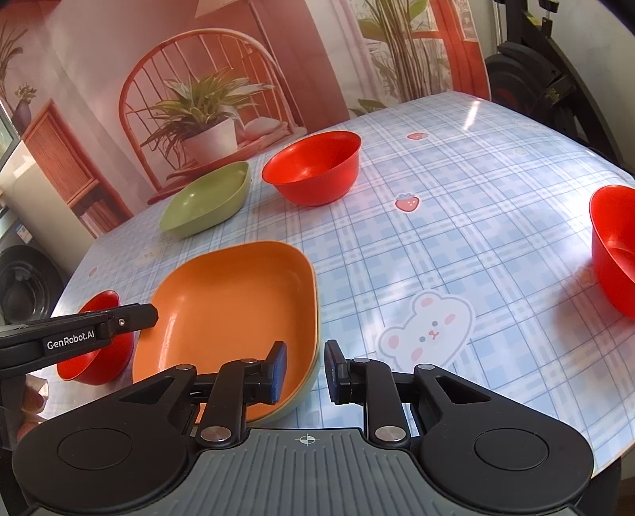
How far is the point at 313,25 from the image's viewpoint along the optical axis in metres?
0.472

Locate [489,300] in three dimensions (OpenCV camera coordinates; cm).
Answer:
(12.9, 1.6, 17.7)

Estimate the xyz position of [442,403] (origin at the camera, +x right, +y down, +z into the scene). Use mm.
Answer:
(35, 32, 64)

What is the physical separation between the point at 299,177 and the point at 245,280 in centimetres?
18.8

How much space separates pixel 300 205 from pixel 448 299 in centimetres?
21.0

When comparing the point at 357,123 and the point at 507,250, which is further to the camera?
the point at 357,123

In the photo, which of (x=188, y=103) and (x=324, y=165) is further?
(x=188, y=103)

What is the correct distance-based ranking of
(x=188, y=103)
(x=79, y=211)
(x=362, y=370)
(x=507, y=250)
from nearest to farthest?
(x=362, y=370)
(x=507, y=250)
(x=188, y=103)
(x=79, y=211)

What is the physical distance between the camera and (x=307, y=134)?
0.677 meters

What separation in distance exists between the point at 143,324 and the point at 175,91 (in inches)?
24.19

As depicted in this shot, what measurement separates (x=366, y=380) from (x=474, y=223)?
209mm

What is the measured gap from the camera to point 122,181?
0.687 metres

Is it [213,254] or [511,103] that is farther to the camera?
[511,103]

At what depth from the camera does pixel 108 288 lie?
41.0cm

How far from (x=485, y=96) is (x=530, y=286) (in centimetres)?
68.7

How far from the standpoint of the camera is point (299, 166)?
360 millimetres

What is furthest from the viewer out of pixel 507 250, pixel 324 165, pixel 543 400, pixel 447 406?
pixel 324 165

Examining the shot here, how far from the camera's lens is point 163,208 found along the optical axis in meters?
0.542

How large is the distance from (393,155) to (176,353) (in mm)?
333

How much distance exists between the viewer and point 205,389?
8.4cm

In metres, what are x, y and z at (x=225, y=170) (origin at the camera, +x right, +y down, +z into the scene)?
(-0.130, -0.178, 0.462)

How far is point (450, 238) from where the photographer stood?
226mm

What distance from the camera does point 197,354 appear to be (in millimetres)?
200
